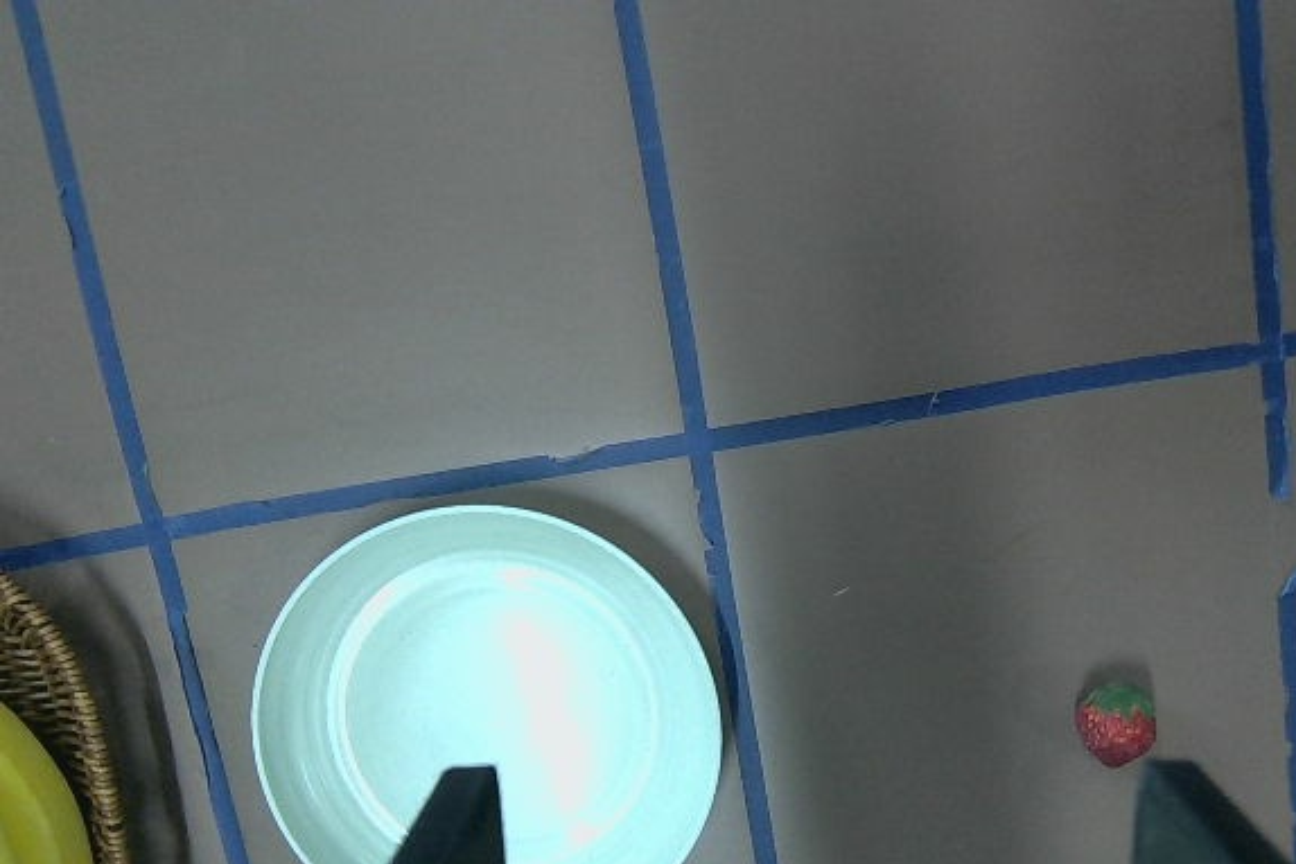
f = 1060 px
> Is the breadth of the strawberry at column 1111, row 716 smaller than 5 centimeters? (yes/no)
yes
